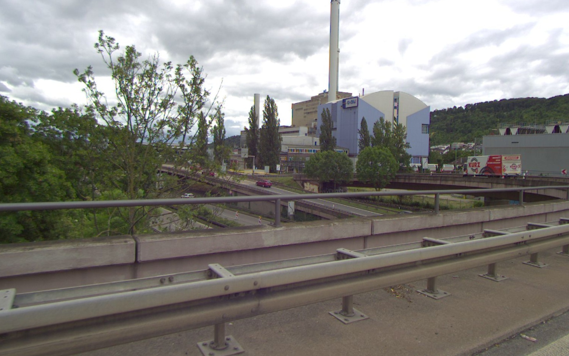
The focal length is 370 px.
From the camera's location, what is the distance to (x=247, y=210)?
223 feet

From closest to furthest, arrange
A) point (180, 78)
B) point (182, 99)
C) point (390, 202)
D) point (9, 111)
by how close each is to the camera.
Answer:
1. point (180, 78)
2. point (182, 99)
3. point (9, 111)
4. point (390, 202)

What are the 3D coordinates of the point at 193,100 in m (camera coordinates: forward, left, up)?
(10.54, 2.64, 2.13)

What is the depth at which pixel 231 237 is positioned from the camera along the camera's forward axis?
150 feet

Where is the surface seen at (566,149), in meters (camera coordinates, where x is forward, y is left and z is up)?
(77.69, -57.18, 5.64)

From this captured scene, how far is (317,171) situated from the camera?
232 ft

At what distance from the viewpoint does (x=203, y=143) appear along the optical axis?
11.8m

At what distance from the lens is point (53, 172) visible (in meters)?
18.3

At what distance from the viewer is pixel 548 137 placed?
3169 inches

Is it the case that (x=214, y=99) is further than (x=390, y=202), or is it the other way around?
(x=390, y=202)

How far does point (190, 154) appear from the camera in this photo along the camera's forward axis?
1126 centimetres

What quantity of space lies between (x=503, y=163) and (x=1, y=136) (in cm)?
5140

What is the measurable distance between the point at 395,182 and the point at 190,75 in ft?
220

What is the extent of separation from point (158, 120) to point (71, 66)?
3571 millimetres

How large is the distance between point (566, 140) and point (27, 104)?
9215cm

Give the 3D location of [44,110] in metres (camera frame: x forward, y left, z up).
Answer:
(32.50, 21.65, 5.78)

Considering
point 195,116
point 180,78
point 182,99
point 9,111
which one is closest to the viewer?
point 180,78

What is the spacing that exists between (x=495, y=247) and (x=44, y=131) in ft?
121

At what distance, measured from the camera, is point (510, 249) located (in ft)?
15.3

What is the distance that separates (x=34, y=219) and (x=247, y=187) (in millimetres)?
50769

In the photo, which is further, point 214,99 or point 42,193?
point 42,193

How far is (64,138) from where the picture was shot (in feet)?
99.8

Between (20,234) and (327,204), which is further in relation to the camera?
(327,204)
